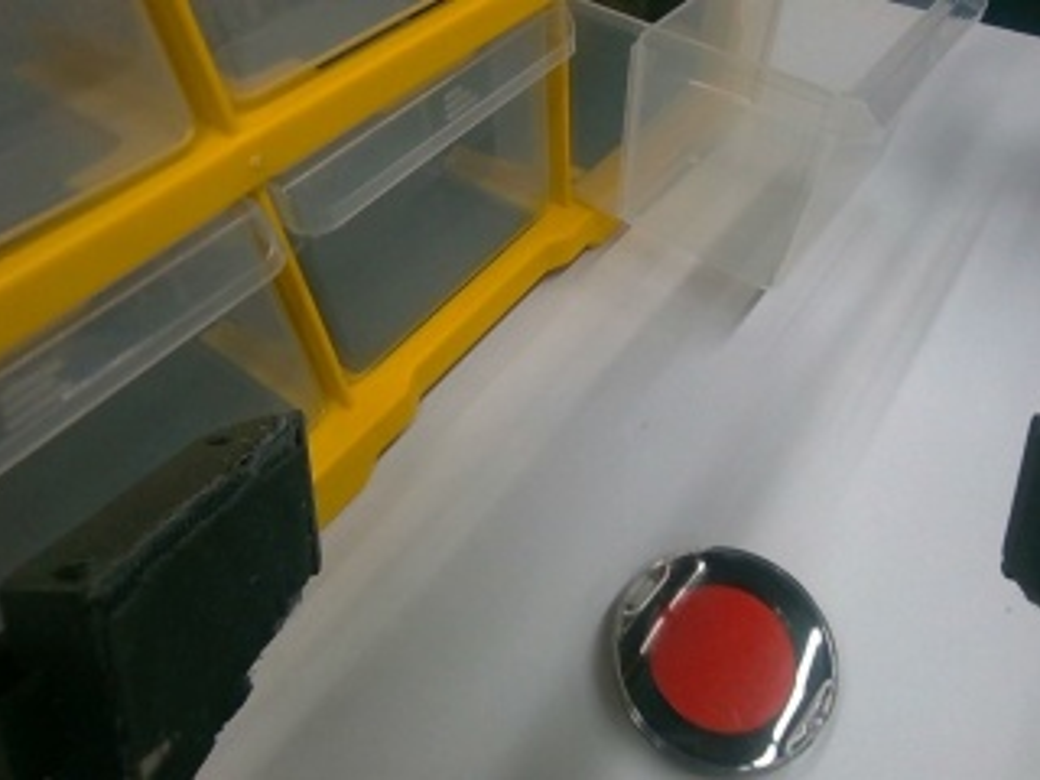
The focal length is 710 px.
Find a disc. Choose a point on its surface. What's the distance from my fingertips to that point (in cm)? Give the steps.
Where the fingertips would meet: at (658, 437), depth ≈ 11.4 cm
Disc: at (723, 651), depth ≈ 19.9 cm
Forward = object depth − fingertip depth = 19.9 − 11.4 = 8.5 cm
Right of the fingertips ≈ 2.6 cm
Down from the fingertips ≈ 6.6 cm
Straight-line distance = √(forward² + right² + down²) = √(8.5² + 2.6² + 6.6²) = 11.1 cm
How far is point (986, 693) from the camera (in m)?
0.20
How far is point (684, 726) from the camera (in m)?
0.19
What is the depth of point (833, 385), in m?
0.27
